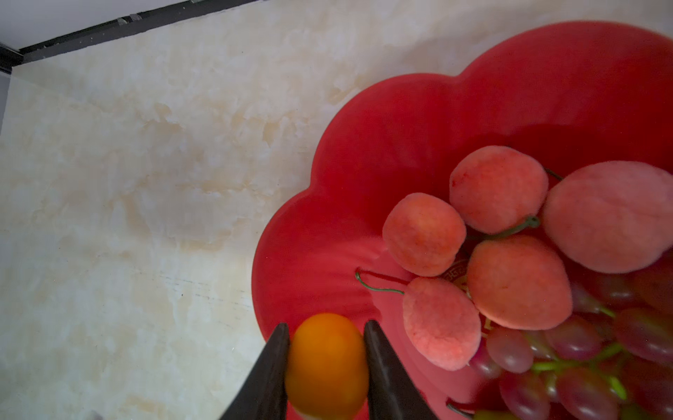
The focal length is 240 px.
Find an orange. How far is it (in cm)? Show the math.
Position in the image: (328, 371)
Endpoints: (286, 366), (367, 366)
Span in pixels = 367 - 286 = 81 px
Actual span: about 2.7 cm
Distance = focal length * actual span / span in pixels = 240 * 2.7 / 81 = 8.0 cm
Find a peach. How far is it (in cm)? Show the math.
Position in the image: (424, 226)
Endpoints: (404, 269), (440, 199)
Span in pixels = sqrt((440 - 404)^2 + (269 - 199)^2) = 79 px
Actual span: about 3.9 cm
Distance = focal length * actual span / span in pixels = 240 * 3.9 / 79 = 11.8 cm
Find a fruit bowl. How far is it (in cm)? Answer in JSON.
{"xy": [566, 93], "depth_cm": 10.8}
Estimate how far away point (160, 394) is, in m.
0.21
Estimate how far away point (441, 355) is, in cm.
11.3
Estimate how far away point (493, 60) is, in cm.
10.6
